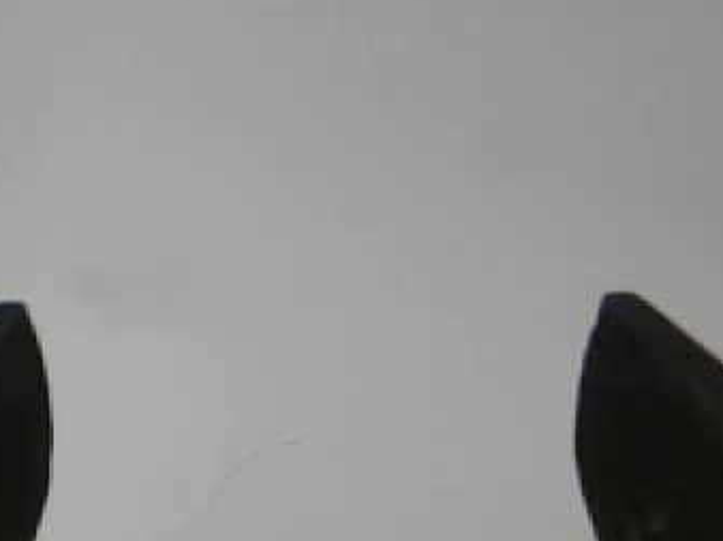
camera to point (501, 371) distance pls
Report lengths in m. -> 0.372 m
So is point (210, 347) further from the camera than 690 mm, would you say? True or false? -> false
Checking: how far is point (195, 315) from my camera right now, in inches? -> 14.6 in
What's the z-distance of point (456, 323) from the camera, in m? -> 0.380 m
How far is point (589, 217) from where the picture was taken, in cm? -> 40.9 cm
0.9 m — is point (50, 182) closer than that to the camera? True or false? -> true
